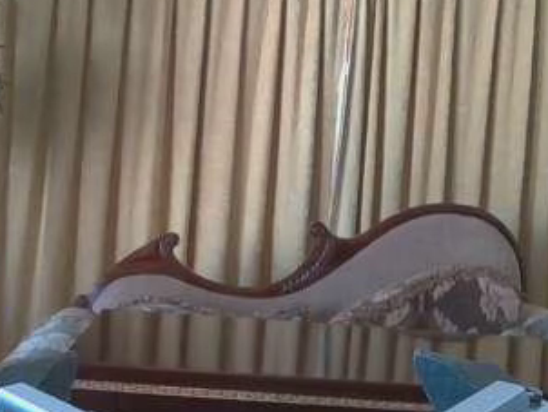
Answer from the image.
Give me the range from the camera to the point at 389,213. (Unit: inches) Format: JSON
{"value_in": 130.9}

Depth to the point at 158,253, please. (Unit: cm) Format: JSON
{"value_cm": 268.3}

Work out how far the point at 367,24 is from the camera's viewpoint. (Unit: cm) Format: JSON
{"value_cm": 330.7}

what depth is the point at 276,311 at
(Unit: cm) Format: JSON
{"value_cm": 256.8}

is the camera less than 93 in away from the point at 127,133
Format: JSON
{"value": false}

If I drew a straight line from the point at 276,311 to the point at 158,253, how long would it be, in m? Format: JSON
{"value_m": 0.499}

